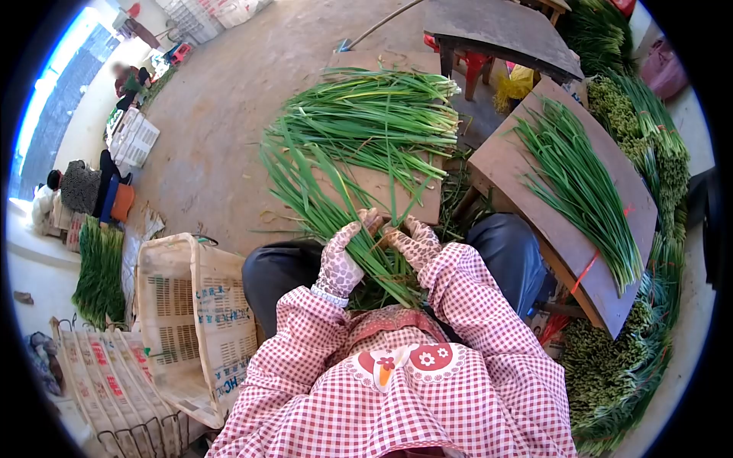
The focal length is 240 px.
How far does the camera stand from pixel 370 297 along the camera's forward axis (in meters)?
0.739

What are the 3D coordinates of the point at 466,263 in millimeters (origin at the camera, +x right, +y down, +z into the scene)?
(160, 51, 341)

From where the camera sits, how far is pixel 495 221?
37.5 cm

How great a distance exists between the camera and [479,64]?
2.145 ft

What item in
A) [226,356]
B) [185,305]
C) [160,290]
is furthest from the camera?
[185,305]

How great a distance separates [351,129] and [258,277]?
14.61 inches

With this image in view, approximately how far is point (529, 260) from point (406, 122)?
0.365 meters

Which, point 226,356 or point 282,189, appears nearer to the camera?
point 282,189

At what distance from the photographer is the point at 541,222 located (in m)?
0.367

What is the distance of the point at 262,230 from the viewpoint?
0.922m

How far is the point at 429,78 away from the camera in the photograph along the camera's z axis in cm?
46.0

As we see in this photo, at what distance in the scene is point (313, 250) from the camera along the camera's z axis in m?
0.485

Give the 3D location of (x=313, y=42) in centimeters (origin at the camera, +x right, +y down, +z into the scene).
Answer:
(-33.2, -123.7, 114.4)

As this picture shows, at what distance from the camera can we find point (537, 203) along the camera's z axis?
0.372 m

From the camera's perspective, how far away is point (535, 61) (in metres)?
0.443

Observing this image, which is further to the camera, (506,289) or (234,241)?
(234,241)

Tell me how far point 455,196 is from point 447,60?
0.508m

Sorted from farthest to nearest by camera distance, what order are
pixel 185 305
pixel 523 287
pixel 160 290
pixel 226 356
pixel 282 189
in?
pixel 185 305 > pixel 160 290 > pixel 226 356 > pixel 282 189 > pixel 523 287

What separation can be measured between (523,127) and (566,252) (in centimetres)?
28.3

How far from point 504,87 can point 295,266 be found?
1110mm

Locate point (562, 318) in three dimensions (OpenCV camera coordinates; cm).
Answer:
(75.5, 33.5, 60.5)

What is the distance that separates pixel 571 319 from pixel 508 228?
2.264 feet

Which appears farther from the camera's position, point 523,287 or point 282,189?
point 282,189
